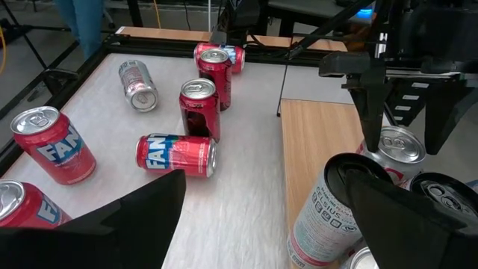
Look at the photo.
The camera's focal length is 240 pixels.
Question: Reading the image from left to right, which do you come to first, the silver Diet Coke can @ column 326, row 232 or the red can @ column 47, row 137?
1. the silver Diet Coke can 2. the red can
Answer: 2

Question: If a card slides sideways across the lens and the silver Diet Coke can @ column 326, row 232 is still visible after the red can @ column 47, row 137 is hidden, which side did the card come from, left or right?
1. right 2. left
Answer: 2

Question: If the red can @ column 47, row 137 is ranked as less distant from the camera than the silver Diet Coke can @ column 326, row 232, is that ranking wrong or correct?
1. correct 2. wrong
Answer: 2

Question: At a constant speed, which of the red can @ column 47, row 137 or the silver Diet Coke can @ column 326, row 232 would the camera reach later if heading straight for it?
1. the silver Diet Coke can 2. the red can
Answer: 2

